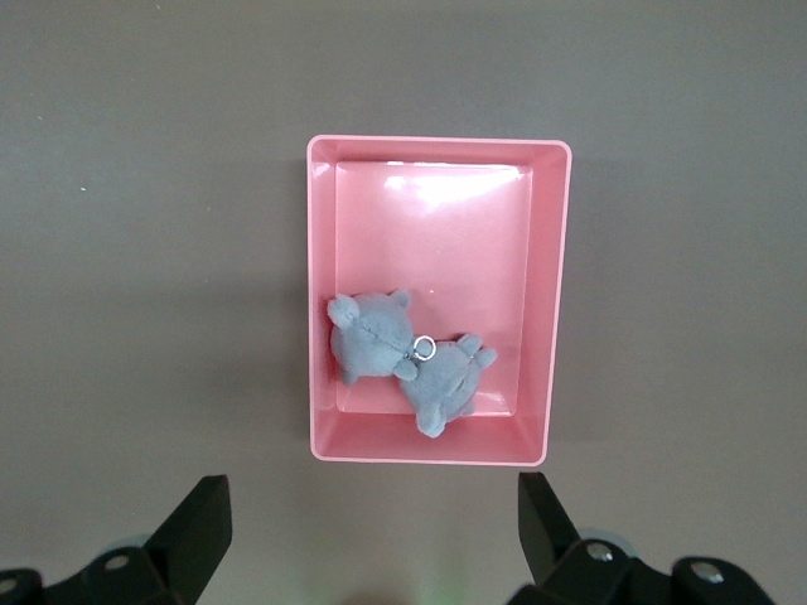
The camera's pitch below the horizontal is 79°.
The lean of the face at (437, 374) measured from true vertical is 60°.
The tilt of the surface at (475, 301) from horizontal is 1°.
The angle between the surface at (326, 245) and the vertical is 5°.
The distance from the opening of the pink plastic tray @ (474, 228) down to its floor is 9.4 centimeters.
